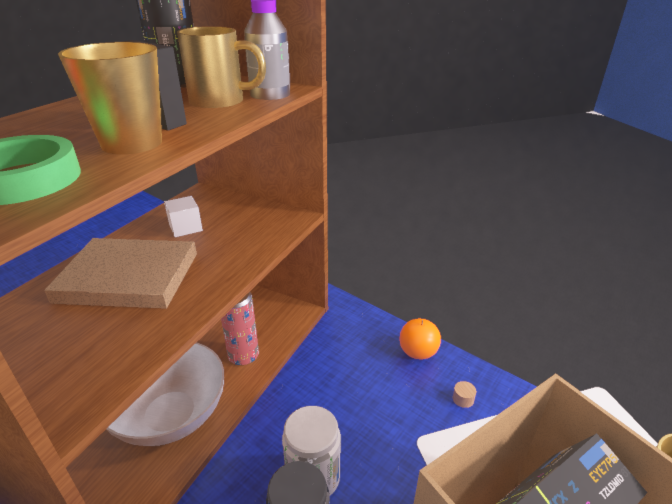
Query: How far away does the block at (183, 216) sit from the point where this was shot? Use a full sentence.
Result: The distance between the lens and the block at (183, 216) is 723mm.
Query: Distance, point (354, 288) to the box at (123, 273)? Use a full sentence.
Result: In the real scene, point (354, 288) and the box at (123, 273) are separated by 1587mm, point to point.
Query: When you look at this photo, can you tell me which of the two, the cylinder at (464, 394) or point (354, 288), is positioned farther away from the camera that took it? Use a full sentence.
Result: For the cylinder at (464, 394) versus point (354, 288), the deeper object is point (354, 288).
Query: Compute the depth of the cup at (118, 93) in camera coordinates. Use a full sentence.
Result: The cup at (118, 93) has a depth from the camera of 427mm.
